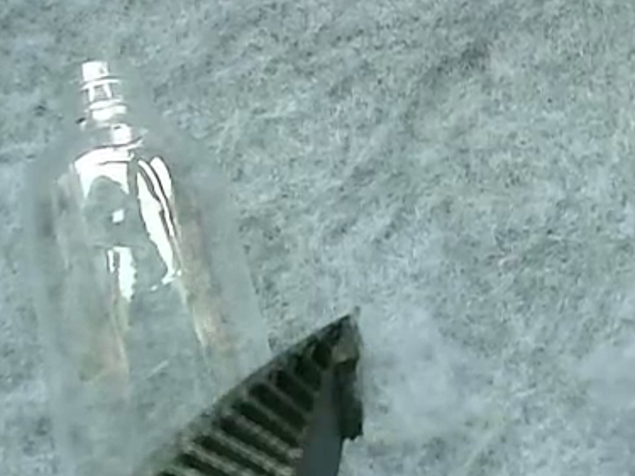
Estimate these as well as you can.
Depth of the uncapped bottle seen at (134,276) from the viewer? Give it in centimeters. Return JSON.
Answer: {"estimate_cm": 18}
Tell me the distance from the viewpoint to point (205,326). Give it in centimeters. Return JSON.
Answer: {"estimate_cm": 18}
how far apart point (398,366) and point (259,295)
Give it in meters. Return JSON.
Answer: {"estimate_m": 0.04}
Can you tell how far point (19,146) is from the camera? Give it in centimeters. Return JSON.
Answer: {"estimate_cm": 20}
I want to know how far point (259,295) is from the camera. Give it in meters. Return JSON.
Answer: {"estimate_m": 0.18}
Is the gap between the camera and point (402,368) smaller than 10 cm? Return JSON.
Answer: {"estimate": false}
